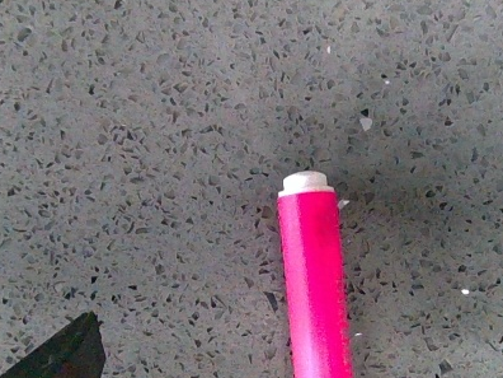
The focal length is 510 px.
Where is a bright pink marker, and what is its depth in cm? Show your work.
Pixel: (319, 350)
Opposite edges: (291, 346), (349, 341)
Span in the image = sqrt((349 - 291)**2 + (346 - 341)**2) = 58 px
Physical span ~ 1.5 cm
Depth = focal length * physical span / span in the image = 510 * 1.5 / 58 = 13.2 cm
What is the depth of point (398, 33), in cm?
14.3
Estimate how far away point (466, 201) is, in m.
0.138
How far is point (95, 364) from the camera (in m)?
0.099
